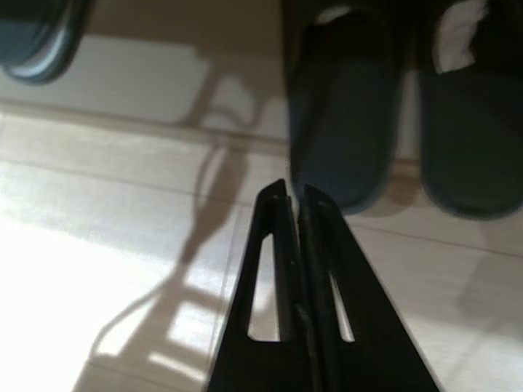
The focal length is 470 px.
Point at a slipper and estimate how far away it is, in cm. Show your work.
Position in the image: (341, 38)
Endpoints: (286, 83), (401, 79)
Size in the image = √((401 - 286)² + (83 - 79)²) = 115 px
Actual size ≈ 9.1 cm
Depth = focal length · actual size / size in the image = 470 · 9.1 / 115 = 37.2 cm
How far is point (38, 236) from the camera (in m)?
0.519
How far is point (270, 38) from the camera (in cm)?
39.5
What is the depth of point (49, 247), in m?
0.515
